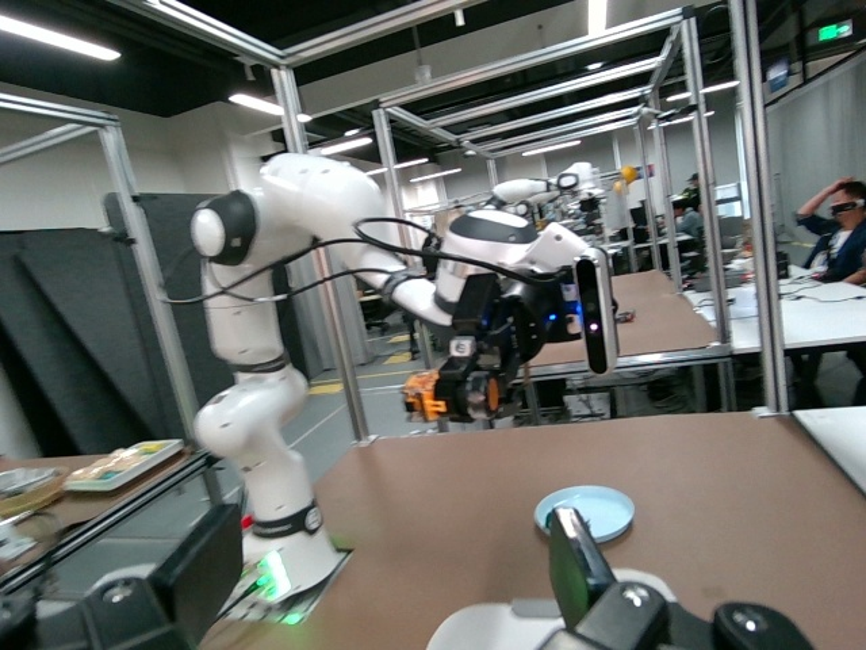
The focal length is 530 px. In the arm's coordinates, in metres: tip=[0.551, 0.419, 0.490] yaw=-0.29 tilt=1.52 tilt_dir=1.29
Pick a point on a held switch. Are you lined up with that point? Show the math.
Held switch: at (430, 394)
Going straight down, the gripper lands: below the image
Error right in the image ~ -0.003 m
Error up in the image ~ 0.327 m
Image right, in the arm's axes = (cos(yaw), sin(yaw)) = (cos(-0.29), sin(-0.29)) = (0.958, -0.286)
Image up, in the arm's axes = (-sin(yaw), cos(yaw)) = (0.286, 0.958)
Move = error right * image right + error up * image up = -0.003 * (0.958, -0.286) + 0.327 * (0.286, 0.958) = (0.091, 0.314) m
Target = tip + move = (0.551, 0.419) + (0.091, 0.314) = (0.642, 0.733) m
Length of the move = sqrt(0.091**2 + 0.314**2) = 0.327 m
Lined up (within 0.02 m)? 0.327 >= 0.02, so no
